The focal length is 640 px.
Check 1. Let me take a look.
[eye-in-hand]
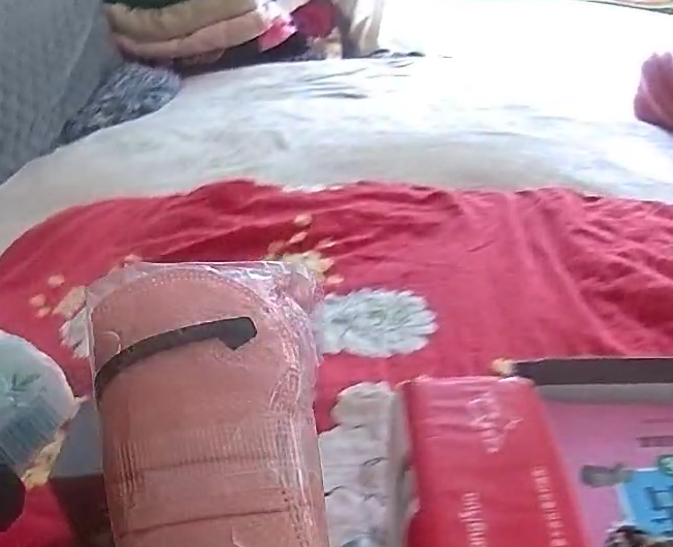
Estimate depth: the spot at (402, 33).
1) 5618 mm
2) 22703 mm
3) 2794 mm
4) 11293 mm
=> 3
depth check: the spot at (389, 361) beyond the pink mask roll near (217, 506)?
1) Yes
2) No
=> 1
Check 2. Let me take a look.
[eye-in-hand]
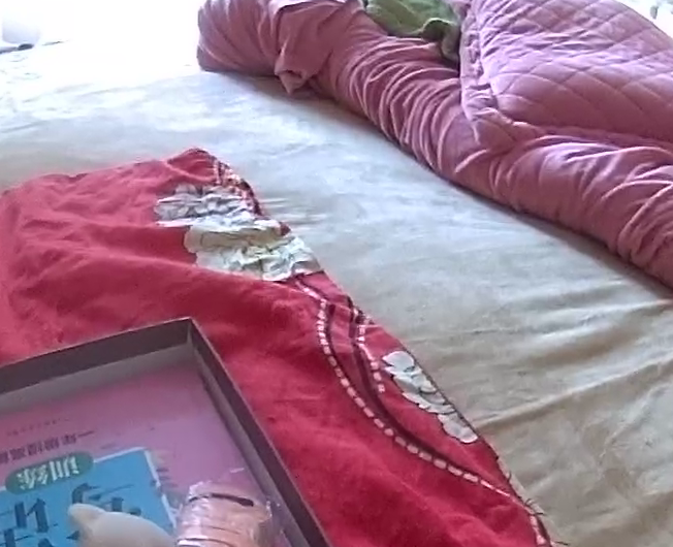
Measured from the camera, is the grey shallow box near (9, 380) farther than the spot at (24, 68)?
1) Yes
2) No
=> 2
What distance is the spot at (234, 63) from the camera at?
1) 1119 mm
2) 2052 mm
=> 1
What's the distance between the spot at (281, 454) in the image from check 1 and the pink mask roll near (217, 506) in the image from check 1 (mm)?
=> 14 mm
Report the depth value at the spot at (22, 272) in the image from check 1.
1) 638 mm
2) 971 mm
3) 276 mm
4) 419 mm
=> 1
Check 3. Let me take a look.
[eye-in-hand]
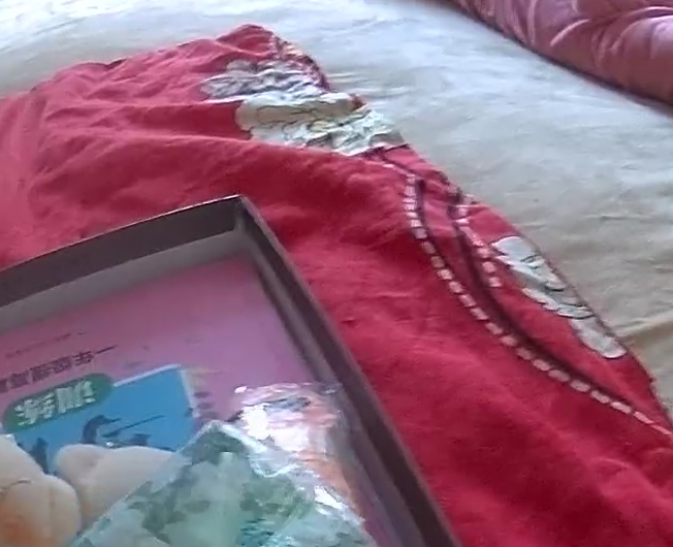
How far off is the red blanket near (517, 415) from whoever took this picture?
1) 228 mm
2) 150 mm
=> 1
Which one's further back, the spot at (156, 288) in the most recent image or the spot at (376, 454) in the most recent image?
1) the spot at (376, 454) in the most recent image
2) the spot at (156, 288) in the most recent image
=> 2
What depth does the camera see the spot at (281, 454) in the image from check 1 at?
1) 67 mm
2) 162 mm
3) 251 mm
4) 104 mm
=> 4
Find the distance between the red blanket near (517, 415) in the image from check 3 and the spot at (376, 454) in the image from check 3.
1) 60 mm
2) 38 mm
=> 1
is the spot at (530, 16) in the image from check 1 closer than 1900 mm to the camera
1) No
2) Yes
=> 1
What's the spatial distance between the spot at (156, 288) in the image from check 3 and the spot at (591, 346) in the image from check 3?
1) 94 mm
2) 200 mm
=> 2
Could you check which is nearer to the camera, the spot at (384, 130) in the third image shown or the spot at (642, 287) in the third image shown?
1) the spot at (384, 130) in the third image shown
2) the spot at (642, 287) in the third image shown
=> 2
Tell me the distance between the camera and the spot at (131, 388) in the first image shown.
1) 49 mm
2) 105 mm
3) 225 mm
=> 2
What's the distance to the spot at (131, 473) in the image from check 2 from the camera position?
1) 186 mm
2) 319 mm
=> 2
